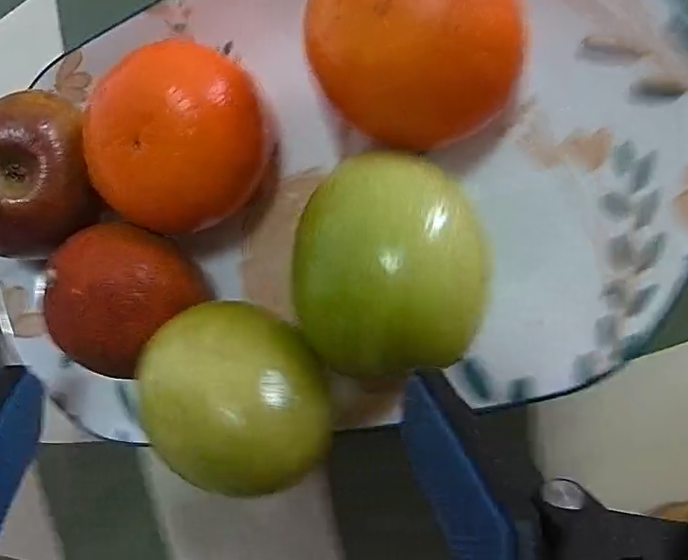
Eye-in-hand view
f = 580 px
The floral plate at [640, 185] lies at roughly 15.9 centimetres from the camera.
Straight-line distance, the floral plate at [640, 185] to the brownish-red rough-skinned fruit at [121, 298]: 16.2 centimetres.
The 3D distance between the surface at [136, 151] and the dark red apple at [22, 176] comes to 4.7 centimetres.
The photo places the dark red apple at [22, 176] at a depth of 17.1 centimetres.
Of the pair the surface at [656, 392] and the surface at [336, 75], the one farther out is the surface at [656, 392].
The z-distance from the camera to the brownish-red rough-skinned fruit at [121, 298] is 16.7 centimetres.
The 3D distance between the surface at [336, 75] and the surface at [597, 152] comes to 8.5 centimetres.
